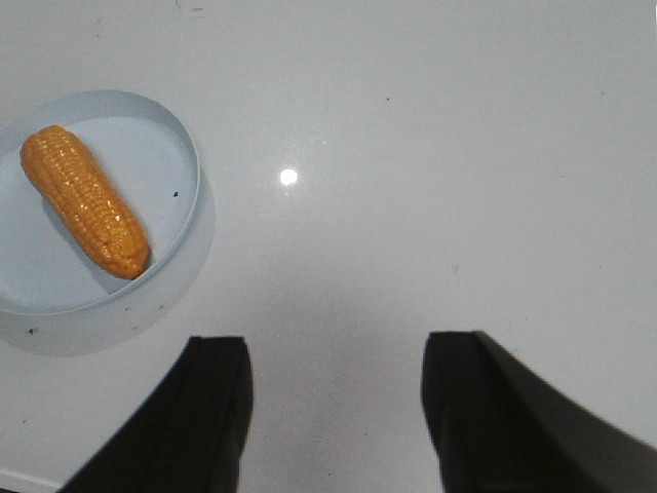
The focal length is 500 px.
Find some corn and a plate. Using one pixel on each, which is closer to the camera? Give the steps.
Corn: at (60, 166), depth ≈ 34.6 cm
Plate: at (140, 144), depth ≈ 40.3 cm
Compare the depths: 34.6 < 40.3
Closer to the camera: corn
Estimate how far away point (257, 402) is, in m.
0.32
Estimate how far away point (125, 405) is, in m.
0.32
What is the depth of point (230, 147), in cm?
39.8
